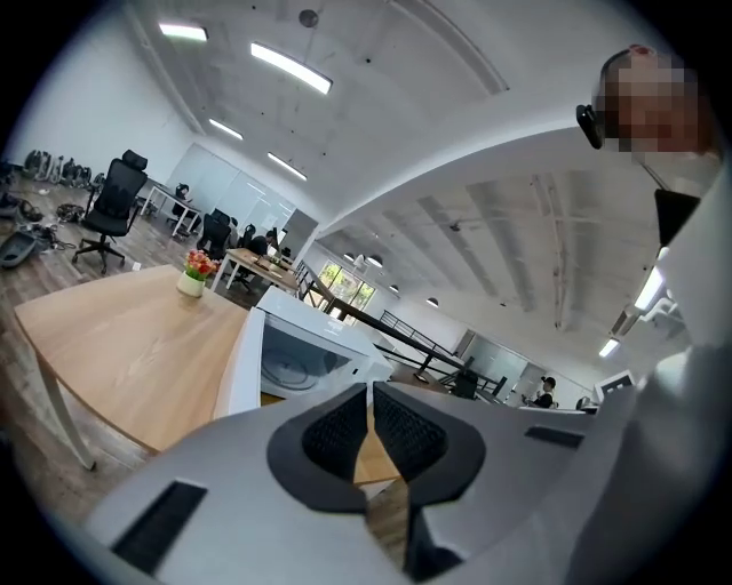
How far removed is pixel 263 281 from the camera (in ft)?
13.031

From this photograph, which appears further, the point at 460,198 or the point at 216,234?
the point at 460,198

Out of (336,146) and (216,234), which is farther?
(336,146)

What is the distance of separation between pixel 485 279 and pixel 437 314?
285.2 centimetres

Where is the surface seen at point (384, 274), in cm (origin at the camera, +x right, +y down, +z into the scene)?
(68.9, -94.5, 766.2)

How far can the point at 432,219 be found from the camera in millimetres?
4089

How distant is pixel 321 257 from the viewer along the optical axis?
665.3 cm

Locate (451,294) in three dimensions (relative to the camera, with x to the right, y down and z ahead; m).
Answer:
(3.448, -0.069, 6.899)

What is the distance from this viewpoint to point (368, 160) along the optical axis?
331.6cm

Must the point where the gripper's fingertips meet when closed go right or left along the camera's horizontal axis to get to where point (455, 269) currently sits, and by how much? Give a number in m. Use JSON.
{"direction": "right", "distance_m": 2.925}

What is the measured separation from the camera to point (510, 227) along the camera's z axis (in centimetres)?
274.0

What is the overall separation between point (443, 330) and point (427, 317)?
3.012ft

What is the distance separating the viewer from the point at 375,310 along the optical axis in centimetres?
759.8

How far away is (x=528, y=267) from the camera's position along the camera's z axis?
10.598ft

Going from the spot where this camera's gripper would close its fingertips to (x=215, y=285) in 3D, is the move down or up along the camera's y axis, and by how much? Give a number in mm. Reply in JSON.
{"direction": "up", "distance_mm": 192}

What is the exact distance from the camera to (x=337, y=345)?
0.505 m

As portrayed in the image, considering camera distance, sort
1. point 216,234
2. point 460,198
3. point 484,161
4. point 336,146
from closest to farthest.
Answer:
point 484,161
point 216,234
point 460,198
point 336,146

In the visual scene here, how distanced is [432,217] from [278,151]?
5.099 m

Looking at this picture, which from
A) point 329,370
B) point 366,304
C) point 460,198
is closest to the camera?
point 329,370

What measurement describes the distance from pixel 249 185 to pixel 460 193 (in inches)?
227.07

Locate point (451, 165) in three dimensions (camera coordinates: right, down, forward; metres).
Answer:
(0.553, -0.889, 0.942)

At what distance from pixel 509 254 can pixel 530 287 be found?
1.393 meters

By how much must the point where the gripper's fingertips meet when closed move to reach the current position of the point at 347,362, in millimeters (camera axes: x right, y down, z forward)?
(-84, 174, 450)

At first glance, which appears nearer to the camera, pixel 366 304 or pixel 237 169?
pixel 237 169

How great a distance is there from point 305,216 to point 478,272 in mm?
5956

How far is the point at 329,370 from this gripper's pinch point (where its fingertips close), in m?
0.589

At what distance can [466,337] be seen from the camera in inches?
262.11
